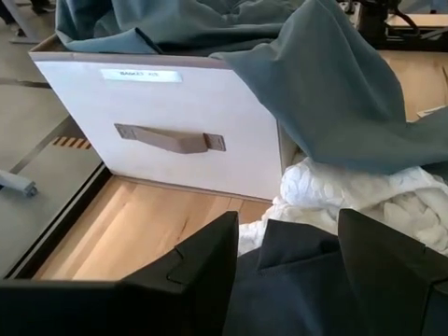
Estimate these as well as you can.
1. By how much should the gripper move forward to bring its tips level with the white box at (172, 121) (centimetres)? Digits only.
24.0
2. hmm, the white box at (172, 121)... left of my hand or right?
left
